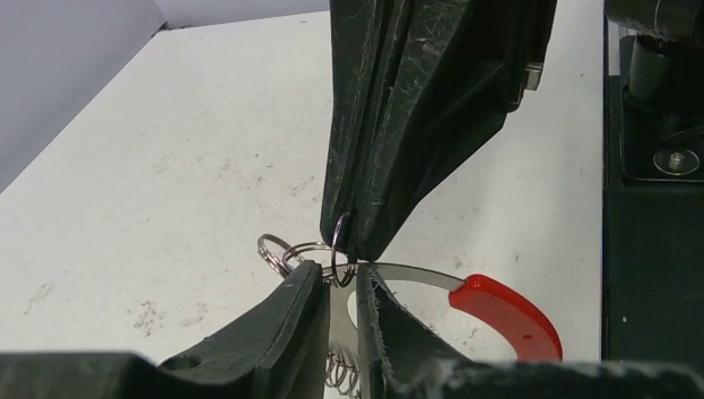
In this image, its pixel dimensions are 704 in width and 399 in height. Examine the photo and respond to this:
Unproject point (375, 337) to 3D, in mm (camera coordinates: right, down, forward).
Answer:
(4, 24, 86)

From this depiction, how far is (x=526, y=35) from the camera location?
159 mm

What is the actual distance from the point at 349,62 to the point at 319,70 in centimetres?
49.8

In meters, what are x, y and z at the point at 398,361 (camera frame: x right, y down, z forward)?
(0.007, 0.025, 0.074)

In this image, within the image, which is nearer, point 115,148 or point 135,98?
point 115,148

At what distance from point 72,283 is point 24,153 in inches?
13.01

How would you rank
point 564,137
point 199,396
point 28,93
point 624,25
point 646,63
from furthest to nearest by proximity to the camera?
point 28,93 > point 564,137 > point 646,63 > point 624,25 > point 199,396

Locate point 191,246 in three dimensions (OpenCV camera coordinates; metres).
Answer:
(-0.151, 0.045, 0.461)

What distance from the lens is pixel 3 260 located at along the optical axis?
529 millimetres

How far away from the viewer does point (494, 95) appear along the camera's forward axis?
0.166 meters

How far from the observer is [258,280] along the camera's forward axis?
0.410 metres

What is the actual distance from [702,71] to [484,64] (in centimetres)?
31.3

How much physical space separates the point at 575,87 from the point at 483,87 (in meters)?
0.363

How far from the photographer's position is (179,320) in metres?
0.404

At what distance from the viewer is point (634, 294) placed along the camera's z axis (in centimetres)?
31.3

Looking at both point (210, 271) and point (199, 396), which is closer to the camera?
point (199, 396)

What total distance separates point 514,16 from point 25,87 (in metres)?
0.753

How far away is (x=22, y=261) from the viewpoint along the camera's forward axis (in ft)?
1.705

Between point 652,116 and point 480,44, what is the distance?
0.329 meters

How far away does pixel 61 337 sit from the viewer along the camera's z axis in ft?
1.404

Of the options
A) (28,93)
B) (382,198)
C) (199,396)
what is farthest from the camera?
(28,93)

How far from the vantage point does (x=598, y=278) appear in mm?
328

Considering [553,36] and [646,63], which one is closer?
[646,63]
